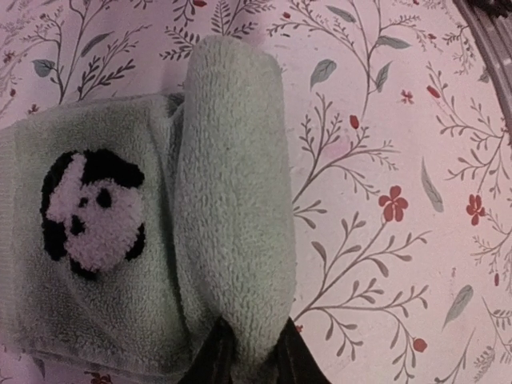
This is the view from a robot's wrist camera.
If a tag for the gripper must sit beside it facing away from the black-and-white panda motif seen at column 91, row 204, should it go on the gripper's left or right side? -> right
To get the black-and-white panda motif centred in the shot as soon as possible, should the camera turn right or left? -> left
